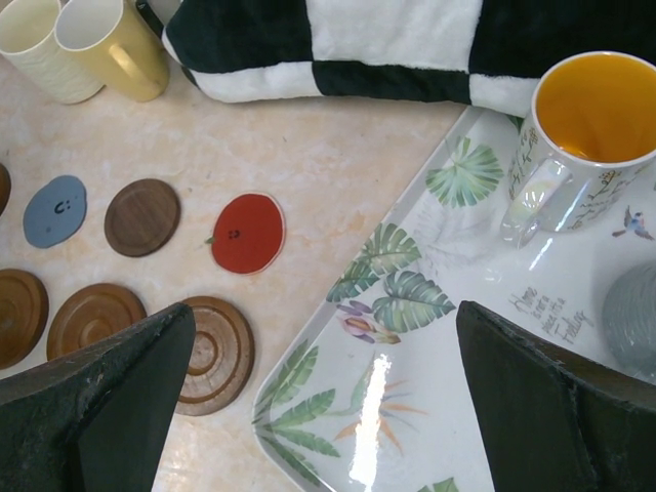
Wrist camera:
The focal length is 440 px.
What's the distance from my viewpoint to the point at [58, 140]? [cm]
55.0
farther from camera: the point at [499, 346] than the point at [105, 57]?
No.
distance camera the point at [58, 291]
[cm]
48.3
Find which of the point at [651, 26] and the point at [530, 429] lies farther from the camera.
point at [651, 26]
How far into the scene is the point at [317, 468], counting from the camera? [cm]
36.6
